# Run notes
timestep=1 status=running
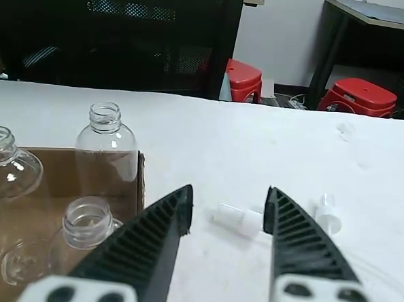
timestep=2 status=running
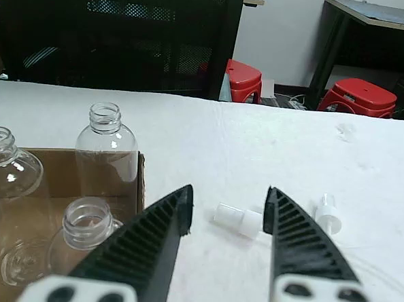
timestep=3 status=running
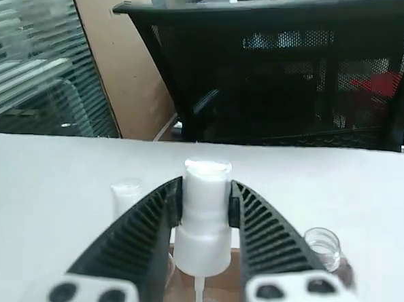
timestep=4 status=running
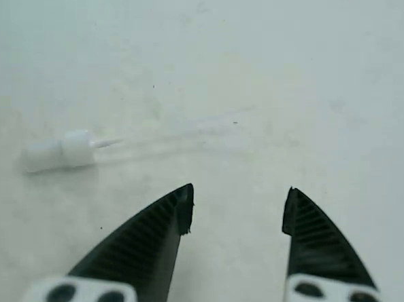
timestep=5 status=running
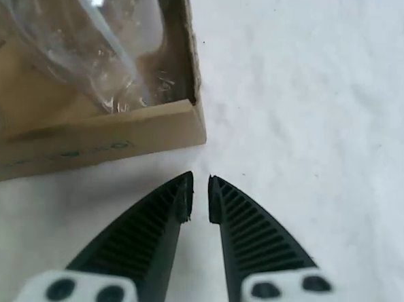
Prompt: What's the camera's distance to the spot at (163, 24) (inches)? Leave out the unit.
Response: 8.5

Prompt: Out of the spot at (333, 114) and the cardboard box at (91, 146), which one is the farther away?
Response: spot at (333, 114)

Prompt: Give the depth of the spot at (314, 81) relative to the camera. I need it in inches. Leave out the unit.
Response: 7.7

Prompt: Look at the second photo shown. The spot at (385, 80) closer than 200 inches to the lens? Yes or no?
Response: Yes

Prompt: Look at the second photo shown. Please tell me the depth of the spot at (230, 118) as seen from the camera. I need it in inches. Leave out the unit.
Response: 19.2

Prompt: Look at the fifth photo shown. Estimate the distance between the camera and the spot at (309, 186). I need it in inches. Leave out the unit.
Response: 6.9

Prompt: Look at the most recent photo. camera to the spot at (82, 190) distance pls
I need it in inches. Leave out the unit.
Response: 7.5

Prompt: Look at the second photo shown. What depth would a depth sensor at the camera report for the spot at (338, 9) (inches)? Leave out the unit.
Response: 71.7

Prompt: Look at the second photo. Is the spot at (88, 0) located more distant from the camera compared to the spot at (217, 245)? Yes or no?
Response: Yes

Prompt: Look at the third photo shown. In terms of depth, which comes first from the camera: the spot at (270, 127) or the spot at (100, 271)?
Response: spot at (100, 271)

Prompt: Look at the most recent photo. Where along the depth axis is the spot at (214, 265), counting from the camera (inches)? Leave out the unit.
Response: 6.7

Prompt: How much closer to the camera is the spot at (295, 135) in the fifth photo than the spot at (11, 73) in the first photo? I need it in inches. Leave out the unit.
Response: 18.3

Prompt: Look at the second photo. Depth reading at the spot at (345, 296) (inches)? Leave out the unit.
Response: 2.8

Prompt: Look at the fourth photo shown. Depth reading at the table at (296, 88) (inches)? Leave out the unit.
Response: 10.8

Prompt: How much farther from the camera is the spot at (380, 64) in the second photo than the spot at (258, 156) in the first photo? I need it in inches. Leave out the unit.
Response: 61.2

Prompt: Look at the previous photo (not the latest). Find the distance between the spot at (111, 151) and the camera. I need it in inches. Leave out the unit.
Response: 9.2

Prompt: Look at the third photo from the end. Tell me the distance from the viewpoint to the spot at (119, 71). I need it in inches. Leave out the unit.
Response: 43.4

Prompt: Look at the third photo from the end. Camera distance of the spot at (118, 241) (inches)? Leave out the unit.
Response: 3.8

